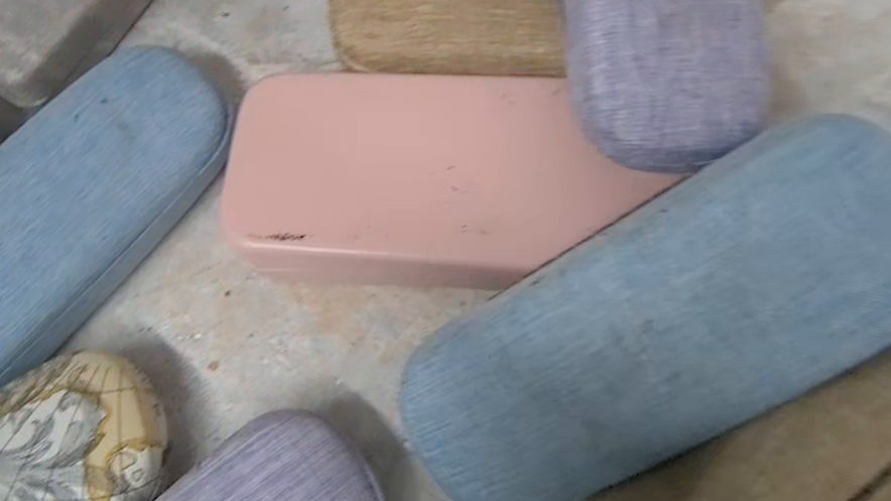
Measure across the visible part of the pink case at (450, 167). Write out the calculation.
Physical size ~ 7.1 cm
Edge pixels: (448, 285), (453, 76)
Size in the image = sqrt((453 - 448)**2 + (285 - 76)**2) = 209 px
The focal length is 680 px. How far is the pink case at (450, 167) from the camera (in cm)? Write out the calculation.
Depth = focal length * physical size / size in the image = 680 * 7.1 / 209 = 23.1 cm
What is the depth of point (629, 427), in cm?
19.0
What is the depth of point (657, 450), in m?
0.191
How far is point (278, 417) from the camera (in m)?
0.217
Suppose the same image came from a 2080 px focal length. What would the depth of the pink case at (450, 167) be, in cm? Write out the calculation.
Depth = focal length * physical size / size in the image = 2080 * 7.1 / 209 = 70.7 cm
